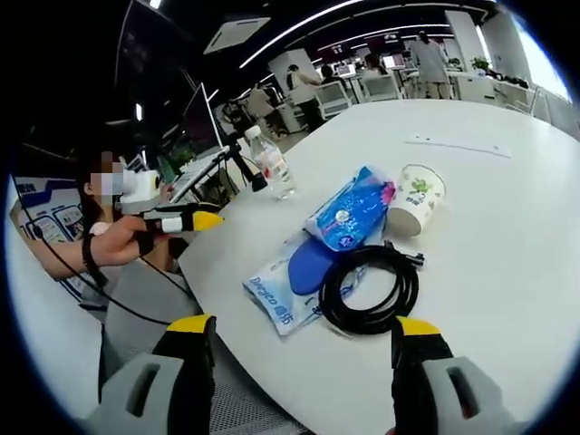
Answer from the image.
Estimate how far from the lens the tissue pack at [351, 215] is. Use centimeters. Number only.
26.1
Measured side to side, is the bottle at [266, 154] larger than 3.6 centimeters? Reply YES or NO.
YES
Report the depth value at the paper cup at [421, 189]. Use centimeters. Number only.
20.0
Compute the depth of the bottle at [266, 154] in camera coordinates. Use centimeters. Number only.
36.6
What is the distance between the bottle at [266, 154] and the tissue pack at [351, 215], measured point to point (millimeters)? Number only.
218
